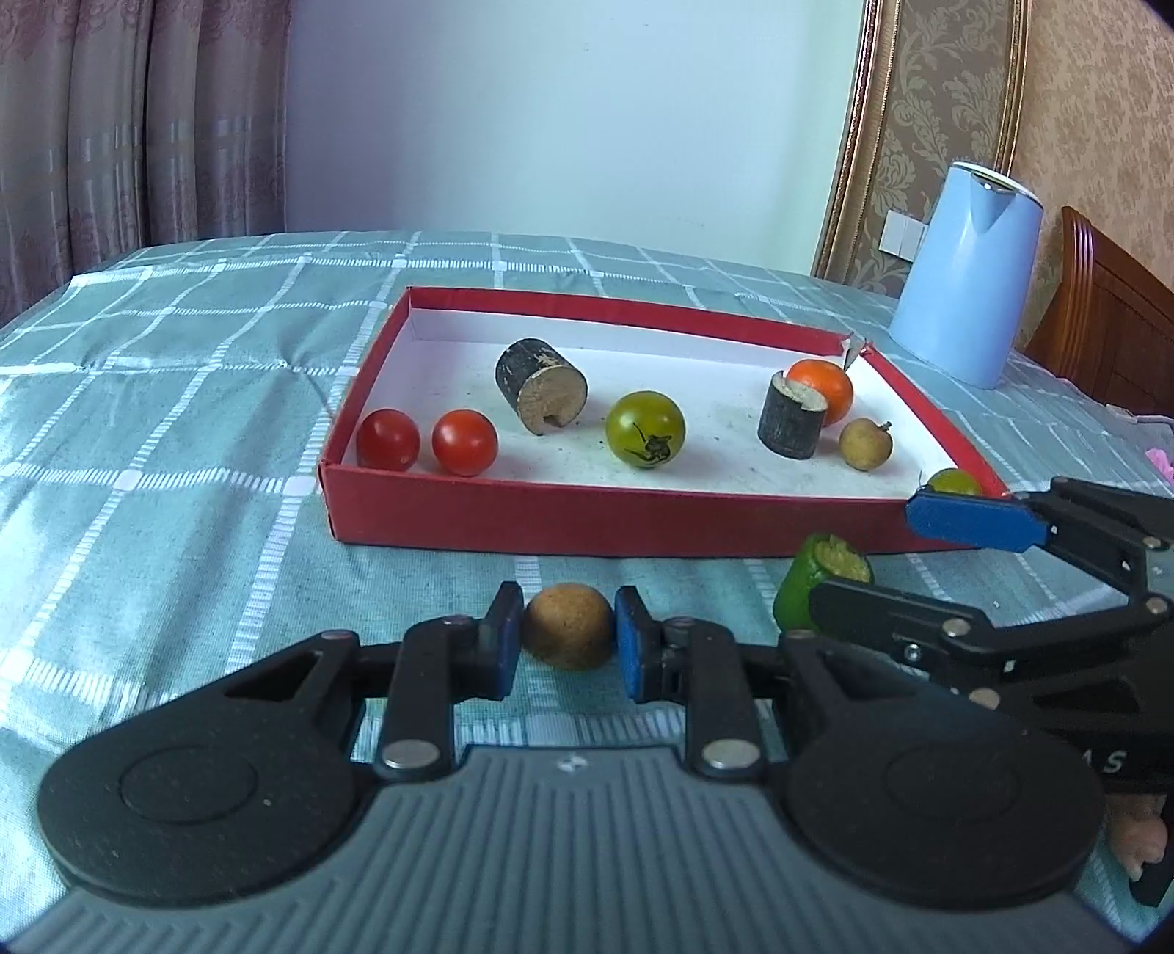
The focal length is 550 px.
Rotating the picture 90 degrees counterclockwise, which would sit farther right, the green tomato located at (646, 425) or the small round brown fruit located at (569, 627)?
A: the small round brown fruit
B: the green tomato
A
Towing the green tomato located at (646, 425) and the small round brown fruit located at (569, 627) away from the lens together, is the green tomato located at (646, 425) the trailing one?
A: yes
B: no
B
